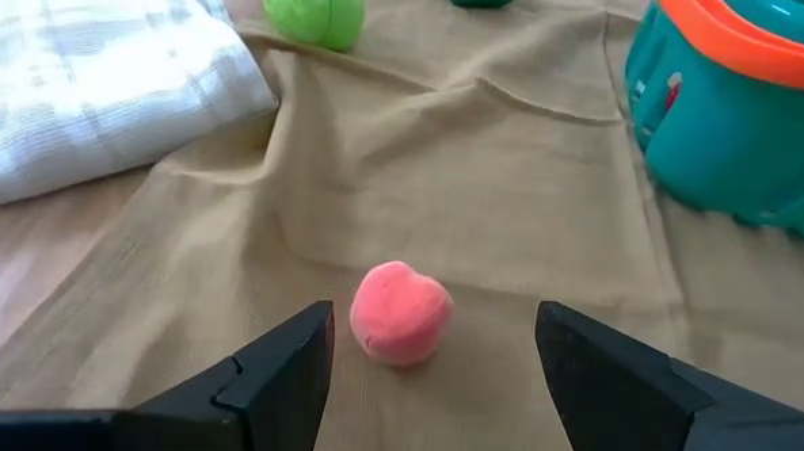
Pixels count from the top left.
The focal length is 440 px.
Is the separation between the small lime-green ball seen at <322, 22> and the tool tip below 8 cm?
No.
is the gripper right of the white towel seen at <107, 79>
Yes.
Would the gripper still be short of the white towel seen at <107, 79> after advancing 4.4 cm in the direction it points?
Yes.
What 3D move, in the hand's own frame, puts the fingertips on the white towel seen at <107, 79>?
12.8 cm left, 5.9 cm up, 8.8 cm forward.
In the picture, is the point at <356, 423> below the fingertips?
Yes.
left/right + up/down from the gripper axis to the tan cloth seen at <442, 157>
0.7 cm right, 2.5 cm up.
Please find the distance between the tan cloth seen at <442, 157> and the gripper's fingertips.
Approximately 11.5 cm.
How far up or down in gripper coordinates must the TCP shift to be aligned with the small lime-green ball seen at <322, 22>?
8.7 cm up.
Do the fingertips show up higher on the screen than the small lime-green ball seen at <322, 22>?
No.
